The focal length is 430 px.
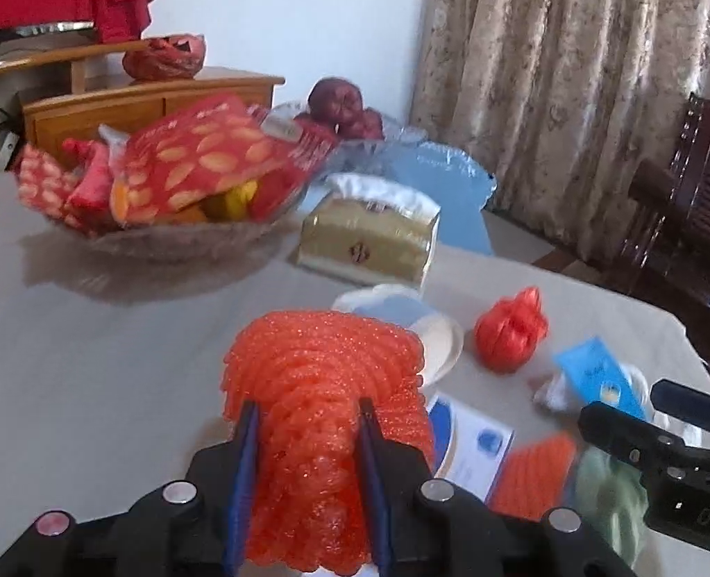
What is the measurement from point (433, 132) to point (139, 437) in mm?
2435

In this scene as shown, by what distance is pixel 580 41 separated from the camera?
61.75 inches

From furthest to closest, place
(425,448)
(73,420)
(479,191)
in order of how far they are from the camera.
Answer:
(479,191) → (73,420) → (425,448)

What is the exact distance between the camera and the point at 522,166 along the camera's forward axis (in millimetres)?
2034

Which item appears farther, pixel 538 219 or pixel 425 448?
pixel 538 219

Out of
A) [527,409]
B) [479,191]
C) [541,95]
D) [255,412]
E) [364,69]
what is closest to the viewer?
[255,412]

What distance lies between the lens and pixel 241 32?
59.24 inches

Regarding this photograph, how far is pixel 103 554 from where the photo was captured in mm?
55

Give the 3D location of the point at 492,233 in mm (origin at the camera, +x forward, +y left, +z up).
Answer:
(1926, -650, 258)

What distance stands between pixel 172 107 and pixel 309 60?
3.268 feet

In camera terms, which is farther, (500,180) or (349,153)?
(500,180)

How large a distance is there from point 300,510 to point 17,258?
16.54 inches

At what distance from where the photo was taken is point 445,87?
2203 millimetres

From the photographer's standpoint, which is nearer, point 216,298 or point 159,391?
point 159,391

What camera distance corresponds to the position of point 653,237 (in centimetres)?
106.6

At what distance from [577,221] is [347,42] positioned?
1.446 metres

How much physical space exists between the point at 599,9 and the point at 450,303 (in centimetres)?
199.5

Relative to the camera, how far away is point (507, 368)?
1.023 feet

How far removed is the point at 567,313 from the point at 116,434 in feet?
1.379

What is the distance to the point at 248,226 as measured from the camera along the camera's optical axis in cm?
31.7

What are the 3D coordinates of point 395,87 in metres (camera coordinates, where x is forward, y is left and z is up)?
(2.326, -0.262, 1.190)

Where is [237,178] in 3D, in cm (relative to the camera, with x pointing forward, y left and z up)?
(30.9, 8.9, 8.5)

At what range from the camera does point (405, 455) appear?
92 millimetres
